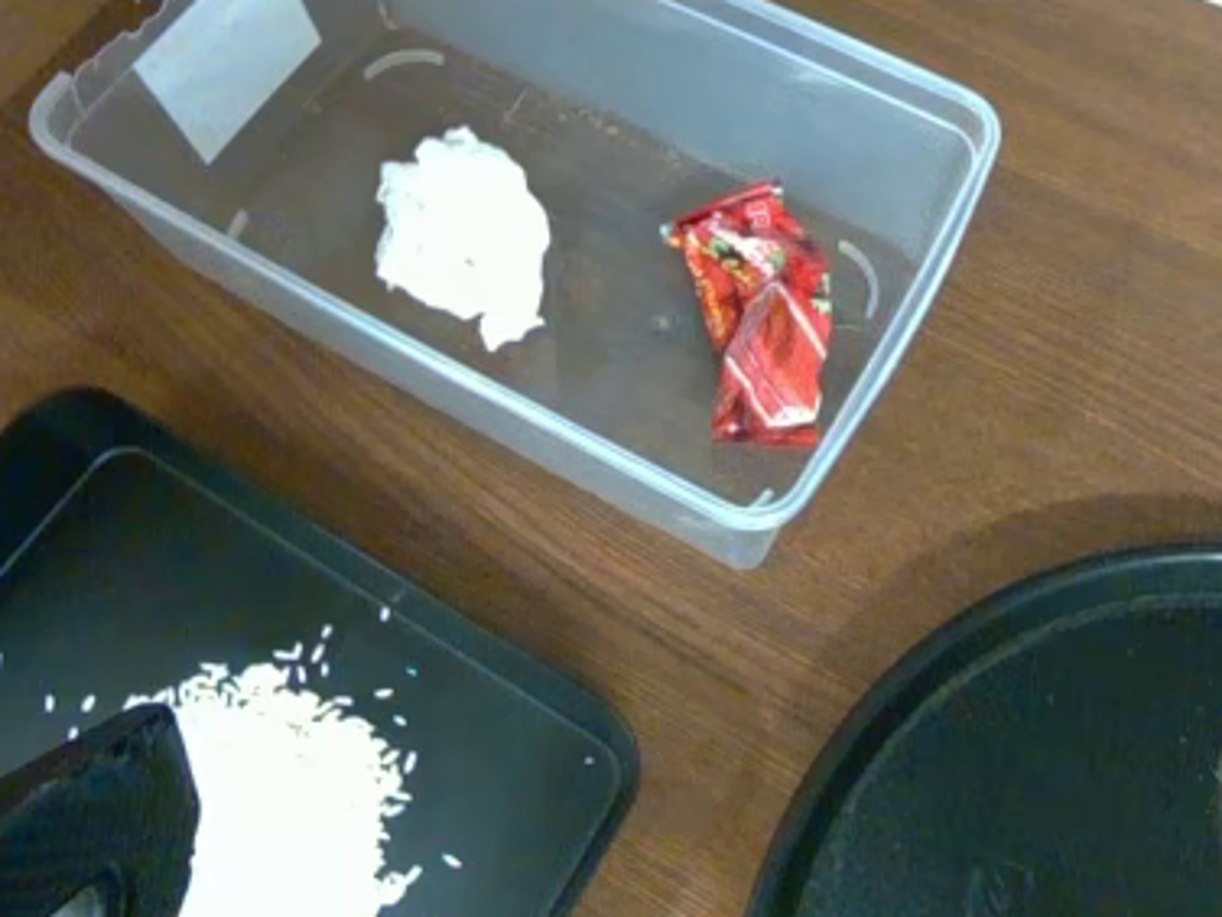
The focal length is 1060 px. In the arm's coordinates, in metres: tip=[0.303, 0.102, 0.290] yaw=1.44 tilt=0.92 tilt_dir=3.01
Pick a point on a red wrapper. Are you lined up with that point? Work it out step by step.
Red wrapper: at (758, 265)
Going straight down, the gripper lands at: (714, 865)
Error right in the picture ~ 0.017 m
Error up in the picture ~ 0.219 m
Picture right, in the arm's axes = (cos(yaw), sin(yaw)) = (cos(1.44), sin(1.44)) = (0.130, 0.991)
Picture up, in the arm's axes = (-sin(yaw), cos(yaw)) = (-0.991, 0.130)
Move = error right * picture right + error up * picture up = 0.017 * (0.130, 0.991) + 0.219 * (-0.991, 0.130) = (-0.215, 0.045) m
Goal = tip + move = (0.303, 0.102) + (-0.215, 0.045) = (0.088, 0.147) m
Length of the move = sqrt((-0.215)**2 + 0.045**2) = 0.220 m
Lined up (within 0.02 m)? 0.220 >= 0.02, so no
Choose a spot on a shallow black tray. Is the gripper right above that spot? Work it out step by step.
Shallow black tray: at (102, 570)
Going straight down, the gripper lands at: (714, 865)
Error right in the picture ~ -0.234 m
Error up in the picture ~ 0.100 m
Picture right, in the arm's axes = (cos(yaw), sin(yaw)) = (cos(1.44), sin(1.44)) = (0.130, 0.991)
Picture up, in the arm's axes = (-sin(yaw), cos(yaw)) = (-0.991, 0.130)
Move = error right * picture right + error up * picture up = -0.234 * (0.130, 0.991) + 0.100 * (-0.991, 0.130) = (-0.130, -0.219) m
Goal = tip + move = (0.303, 0.102) + (-0.130, -0.219) = (0.173, -0.117) m
Length of the move = sqrt((-0.130)**2 + (-0.219)**2) = 0.255 m
Lined up (within 0.02 m)? 0.255 >= 0.02, so no
